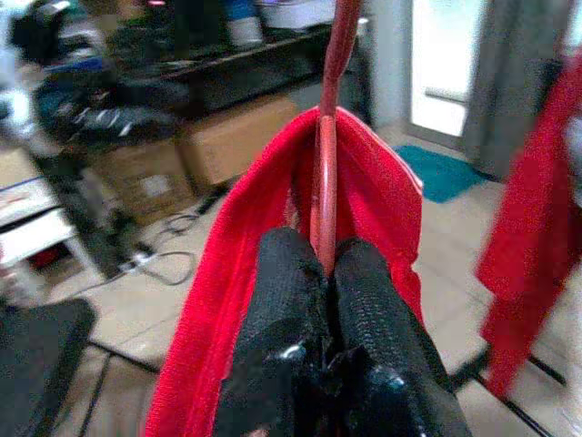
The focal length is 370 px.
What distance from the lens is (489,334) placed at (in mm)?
754

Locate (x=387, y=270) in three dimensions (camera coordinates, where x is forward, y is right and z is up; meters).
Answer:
(0.079, 0.021, -0.012)

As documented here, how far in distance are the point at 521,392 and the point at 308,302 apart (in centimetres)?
100.5

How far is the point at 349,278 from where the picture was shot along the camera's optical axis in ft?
0.241

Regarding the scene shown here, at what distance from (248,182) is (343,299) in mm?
62

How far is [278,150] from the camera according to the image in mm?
120

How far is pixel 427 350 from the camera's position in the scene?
0.207ft

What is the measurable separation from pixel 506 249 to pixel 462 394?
1.640 ft

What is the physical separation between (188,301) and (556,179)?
0.491 meters

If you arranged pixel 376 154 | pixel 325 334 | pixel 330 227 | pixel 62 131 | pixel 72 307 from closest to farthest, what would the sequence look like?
pixel 325 334
pixel 330 227
pixel 376 154
pixel 62 131
pixel 72 307

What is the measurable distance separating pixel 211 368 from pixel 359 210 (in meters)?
0.073

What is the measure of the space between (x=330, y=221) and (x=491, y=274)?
548mm

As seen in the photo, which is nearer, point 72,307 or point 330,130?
point 330,130

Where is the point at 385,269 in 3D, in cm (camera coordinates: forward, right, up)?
(7.9, 2.0, -1.2)

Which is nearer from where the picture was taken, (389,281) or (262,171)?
(389,281)

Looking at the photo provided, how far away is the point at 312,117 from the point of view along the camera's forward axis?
0.122 metres

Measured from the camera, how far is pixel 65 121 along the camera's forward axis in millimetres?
272

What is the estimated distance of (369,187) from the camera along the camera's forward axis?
0.123 metres

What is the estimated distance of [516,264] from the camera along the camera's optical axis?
0.510m

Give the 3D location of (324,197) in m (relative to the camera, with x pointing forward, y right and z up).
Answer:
(0.091, 0.008, 0.004)

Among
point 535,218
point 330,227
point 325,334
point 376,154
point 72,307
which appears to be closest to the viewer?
point 325,334

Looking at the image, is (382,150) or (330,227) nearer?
(330,227)

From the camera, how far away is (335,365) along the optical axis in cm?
5.9
